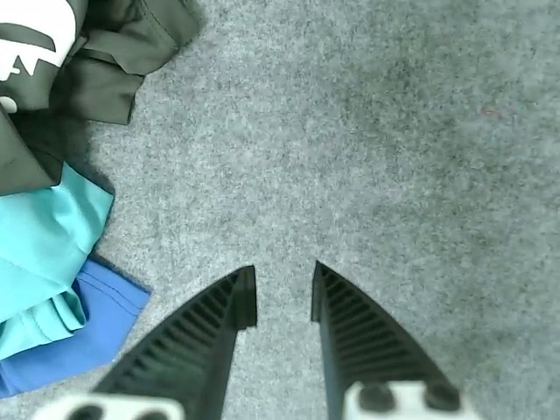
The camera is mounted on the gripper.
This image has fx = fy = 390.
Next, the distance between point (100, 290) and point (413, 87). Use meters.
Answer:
0.222 m
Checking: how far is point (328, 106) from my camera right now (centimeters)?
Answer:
22.4 cm
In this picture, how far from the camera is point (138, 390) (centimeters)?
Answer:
7.9 cm
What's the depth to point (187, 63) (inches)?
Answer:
8.7 in
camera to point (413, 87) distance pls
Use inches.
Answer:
8.7 in
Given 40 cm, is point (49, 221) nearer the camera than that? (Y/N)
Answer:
Y
